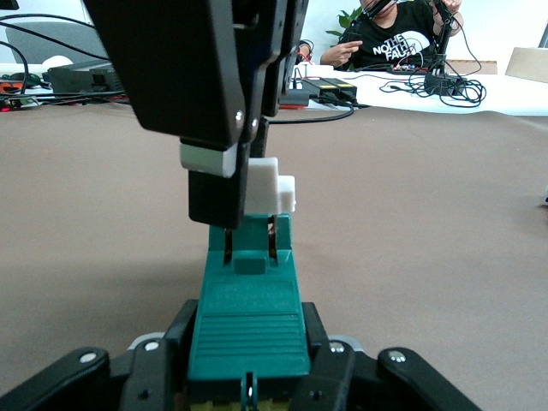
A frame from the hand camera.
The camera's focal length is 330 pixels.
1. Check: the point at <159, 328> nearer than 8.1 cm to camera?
no
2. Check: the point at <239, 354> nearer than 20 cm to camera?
yes
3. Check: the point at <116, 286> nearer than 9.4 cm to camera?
no
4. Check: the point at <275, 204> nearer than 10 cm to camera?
no
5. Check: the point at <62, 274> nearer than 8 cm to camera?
no
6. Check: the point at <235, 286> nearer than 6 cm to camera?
no
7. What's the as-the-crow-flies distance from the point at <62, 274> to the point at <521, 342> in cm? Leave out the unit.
24.9
